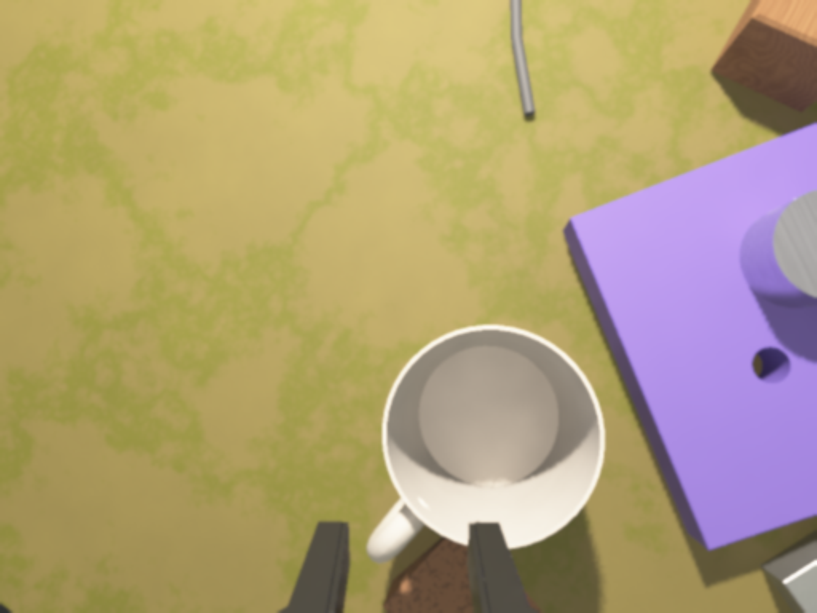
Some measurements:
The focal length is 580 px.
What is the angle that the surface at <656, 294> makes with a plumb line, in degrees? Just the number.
90

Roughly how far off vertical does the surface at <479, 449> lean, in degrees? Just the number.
90

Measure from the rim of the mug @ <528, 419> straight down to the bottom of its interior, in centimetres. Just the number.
7.4

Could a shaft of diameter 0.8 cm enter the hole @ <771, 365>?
Yes

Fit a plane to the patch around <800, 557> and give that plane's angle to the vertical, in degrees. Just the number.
0

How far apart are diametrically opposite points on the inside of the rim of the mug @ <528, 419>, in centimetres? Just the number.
7.0

